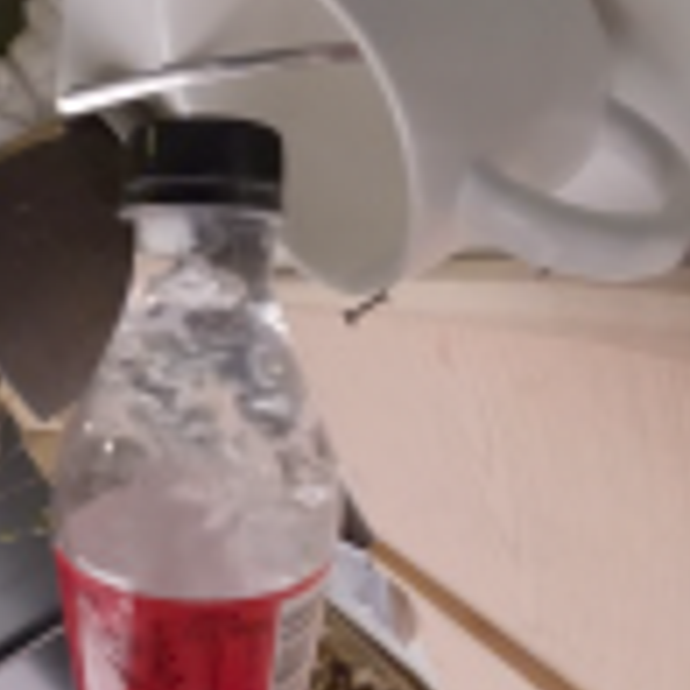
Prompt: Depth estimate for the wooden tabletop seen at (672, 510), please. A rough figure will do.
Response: 8 in

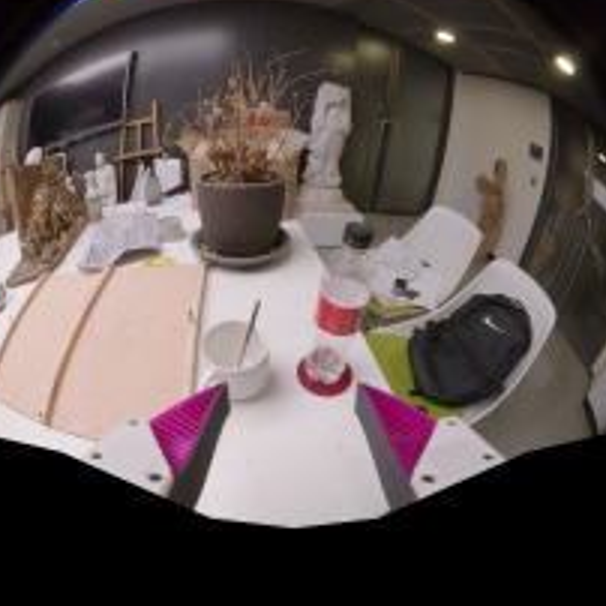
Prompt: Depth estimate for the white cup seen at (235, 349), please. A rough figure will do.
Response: 15 in

